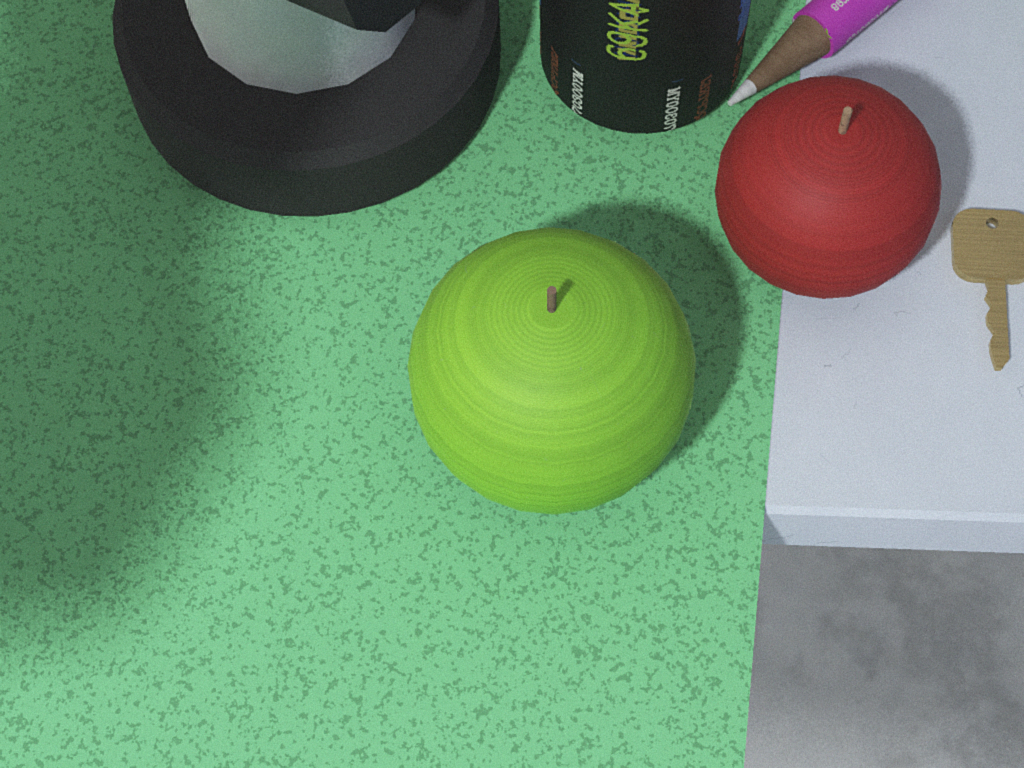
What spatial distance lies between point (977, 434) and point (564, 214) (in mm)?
145

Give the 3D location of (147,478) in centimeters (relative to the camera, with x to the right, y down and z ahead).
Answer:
(-10.8, 2.8, 52.4)

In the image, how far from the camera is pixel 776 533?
533 mm

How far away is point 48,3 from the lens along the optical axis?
0.60 m

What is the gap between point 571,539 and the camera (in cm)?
51.3

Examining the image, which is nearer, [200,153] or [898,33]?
[200,153]

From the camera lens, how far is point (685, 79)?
54.3 cm

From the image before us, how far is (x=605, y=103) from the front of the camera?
555mm

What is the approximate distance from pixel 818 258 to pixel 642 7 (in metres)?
0.09

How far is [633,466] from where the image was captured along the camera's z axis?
0.47 meters

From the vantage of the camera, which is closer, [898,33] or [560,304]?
[560,304]

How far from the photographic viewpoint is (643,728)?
0.49 metres

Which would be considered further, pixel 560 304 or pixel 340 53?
pixel 340 53

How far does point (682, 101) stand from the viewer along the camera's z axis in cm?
55.3

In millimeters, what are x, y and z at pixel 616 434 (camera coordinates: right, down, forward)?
(27, 13, 463)

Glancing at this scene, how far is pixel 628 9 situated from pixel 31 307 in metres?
0.21

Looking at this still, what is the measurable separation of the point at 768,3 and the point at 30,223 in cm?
25.4
